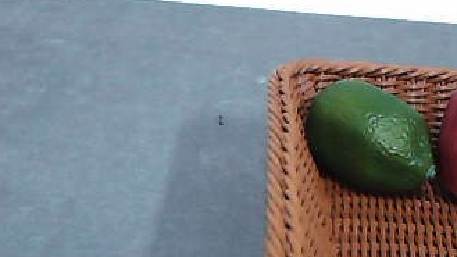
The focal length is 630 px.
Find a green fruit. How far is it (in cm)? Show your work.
Location: (368, 139)
Edge pixels: (310, 110), (433, 171)
Size in pixels = √((433 − 310)² + (171 − 110)²) = 137 px
Actual size ≈ 8.0 cm
Depth = focal length × actual size / size in pixels = 630 × 8.0 / 137 = 36.8 cm
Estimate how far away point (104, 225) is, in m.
0.346
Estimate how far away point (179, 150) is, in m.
0.424
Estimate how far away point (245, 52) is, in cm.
59.2
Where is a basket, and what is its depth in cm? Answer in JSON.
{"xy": [338, 238], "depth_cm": 33.5}
